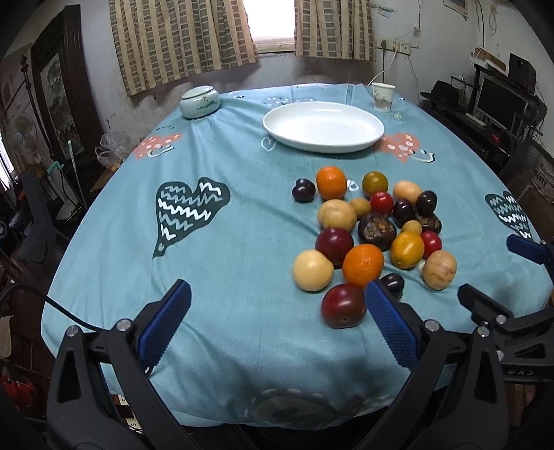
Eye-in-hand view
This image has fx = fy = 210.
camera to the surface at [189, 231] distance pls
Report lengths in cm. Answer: Estimated at 26.5 centimetres.
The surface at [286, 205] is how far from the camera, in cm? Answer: Roughly 28.3 centimetres from the viewpoint.
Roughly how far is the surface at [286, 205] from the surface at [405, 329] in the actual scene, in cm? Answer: That's roughly 23.0 centimetres.
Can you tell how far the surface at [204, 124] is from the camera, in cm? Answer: It's about 52.8 centimetres away.
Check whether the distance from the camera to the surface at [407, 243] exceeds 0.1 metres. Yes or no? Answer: Yes.
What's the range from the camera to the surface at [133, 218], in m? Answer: Somewhere near 0.292 metres.
